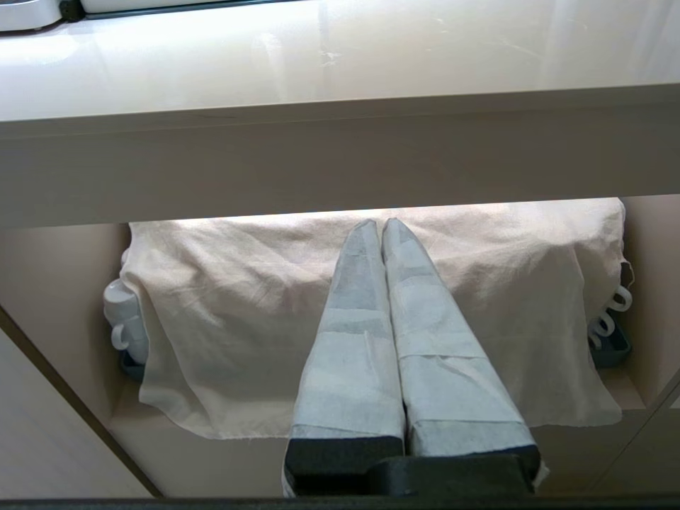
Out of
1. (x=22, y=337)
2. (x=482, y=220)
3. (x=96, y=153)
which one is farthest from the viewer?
(x=482, y=220)

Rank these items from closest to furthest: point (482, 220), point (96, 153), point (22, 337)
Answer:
point (96, 153) → point (22, 337) → point (482, 220)

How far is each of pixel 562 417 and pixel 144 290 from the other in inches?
24.51

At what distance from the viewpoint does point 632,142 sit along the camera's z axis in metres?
0.358

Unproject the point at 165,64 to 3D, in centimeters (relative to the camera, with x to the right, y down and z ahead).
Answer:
(-15.3, -16.7, 40.8)

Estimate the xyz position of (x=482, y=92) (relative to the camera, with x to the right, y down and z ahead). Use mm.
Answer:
(102, -115, 330)

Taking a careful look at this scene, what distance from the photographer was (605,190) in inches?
15.42

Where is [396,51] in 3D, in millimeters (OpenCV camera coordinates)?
(49, -175, 400)

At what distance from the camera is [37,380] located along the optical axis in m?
0.567

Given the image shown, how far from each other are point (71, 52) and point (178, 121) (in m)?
0.205

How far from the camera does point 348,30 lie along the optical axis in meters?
0.451

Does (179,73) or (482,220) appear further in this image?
(482,220)

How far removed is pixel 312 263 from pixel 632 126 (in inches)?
16.43

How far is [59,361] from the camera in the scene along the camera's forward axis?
0.583 metres

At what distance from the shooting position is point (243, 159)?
0.365 m

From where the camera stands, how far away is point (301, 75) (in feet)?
1.215

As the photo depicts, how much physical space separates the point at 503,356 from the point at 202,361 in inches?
17.13

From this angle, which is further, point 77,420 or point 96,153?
point 77,420

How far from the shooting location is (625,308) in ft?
2.122

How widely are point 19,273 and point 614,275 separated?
74.6cm

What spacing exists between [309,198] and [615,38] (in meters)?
0.295

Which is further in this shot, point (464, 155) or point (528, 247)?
point (528, 247)

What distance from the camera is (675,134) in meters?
0.354
